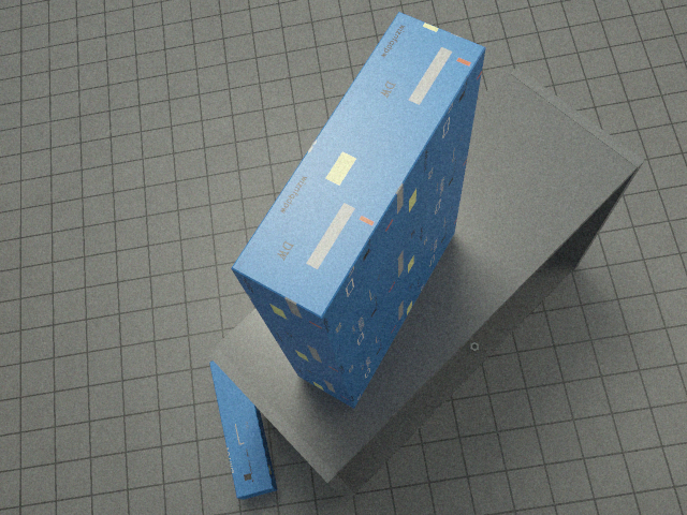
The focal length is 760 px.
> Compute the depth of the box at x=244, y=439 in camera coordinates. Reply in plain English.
I'd say 0.897 meters.
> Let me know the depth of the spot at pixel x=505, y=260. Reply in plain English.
I'd estimate 0.692 meters.
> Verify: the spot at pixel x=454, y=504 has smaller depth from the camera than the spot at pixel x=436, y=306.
No.
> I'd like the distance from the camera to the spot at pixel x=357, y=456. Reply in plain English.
0.907 meters, roughly.
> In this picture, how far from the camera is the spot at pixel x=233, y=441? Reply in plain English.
I'd estimate 0.897 meters.
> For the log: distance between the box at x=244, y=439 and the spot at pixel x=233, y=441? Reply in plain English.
I get 0.013 meters.
